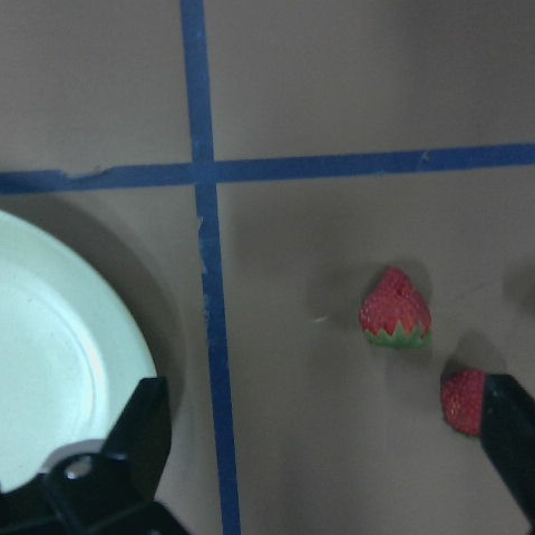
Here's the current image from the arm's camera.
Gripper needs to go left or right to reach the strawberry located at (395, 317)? right
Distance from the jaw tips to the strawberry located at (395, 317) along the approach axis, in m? 0.069 meters
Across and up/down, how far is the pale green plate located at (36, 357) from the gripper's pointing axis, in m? left 0.132 meters / down 0.022 meters
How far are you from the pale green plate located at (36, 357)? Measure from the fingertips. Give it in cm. 15.6 centimeters
